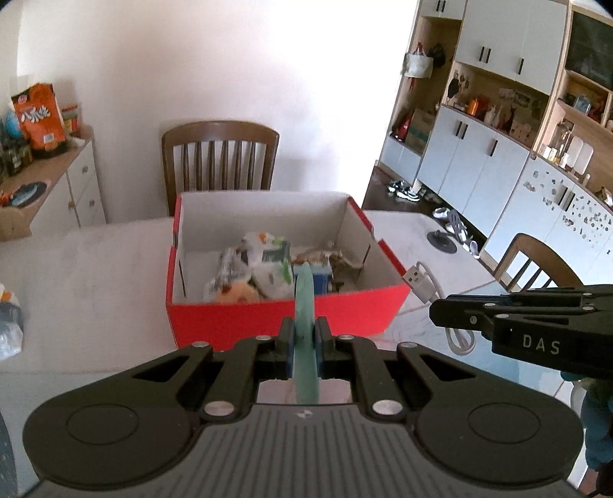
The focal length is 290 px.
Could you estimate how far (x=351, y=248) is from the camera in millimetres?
471

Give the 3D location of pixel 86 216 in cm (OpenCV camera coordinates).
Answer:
(-74.1, -13.1, 76.9)

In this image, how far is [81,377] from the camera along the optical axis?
0.25 metres

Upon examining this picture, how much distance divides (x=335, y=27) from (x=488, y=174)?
1674 mm

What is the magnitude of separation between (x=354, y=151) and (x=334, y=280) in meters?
1.02

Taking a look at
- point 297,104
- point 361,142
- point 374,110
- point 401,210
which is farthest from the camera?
point 401,210

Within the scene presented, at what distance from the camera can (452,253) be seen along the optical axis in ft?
1.97

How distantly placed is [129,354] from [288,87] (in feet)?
3.46

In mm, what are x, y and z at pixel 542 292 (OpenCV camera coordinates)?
(165, 26, 145)

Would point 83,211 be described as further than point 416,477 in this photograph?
Yes

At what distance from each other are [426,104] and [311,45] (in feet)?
6.83

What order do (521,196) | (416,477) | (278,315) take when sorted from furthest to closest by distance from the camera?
(521,196)
(278,315)
(416,477)

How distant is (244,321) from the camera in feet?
0.92

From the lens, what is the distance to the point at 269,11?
0.75 meters

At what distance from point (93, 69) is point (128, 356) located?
99.7cm

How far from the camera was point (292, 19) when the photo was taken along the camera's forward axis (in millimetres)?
794

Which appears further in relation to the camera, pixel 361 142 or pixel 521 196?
pixel 521 196

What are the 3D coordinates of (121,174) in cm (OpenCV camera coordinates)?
(-72.8, -32.4, 94.9)

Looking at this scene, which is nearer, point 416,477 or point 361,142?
point 416,477

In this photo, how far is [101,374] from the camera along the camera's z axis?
261 mm

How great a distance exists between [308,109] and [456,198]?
172.7 cm

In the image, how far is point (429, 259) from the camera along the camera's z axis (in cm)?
56.5

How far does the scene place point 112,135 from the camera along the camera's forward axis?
32.85 inches
